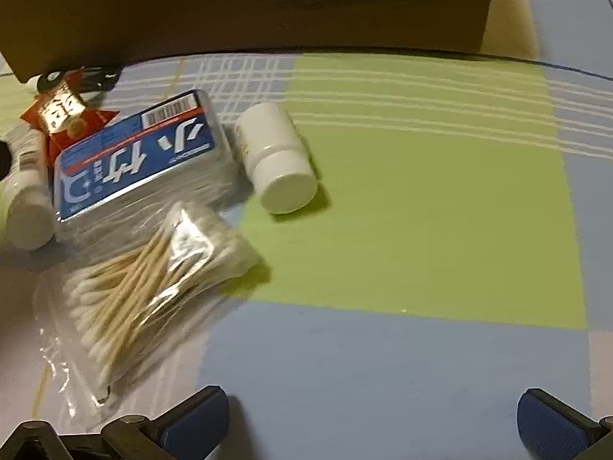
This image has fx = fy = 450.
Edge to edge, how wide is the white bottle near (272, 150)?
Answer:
2.6 centimeters.
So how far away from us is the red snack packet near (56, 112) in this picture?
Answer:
19.7 centimeters.
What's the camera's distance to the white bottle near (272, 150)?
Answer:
17.6 centimeters.
